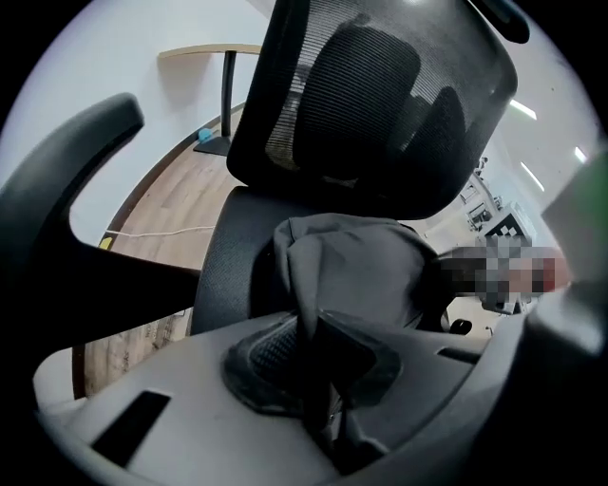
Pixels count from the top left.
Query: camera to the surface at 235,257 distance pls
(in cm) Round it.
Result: 17 cm
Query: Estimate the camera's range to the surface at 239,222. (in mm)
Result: 199 mm
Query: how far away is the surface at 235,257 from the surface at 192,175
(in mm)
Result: 944 mm
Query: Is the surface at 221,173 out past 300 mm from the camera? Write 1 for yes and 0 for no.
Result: 1
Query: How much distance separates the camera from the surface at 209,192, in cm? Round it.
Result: 71 cm
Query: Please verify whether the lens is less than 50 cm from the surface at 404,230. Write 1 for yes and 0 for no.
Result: 1
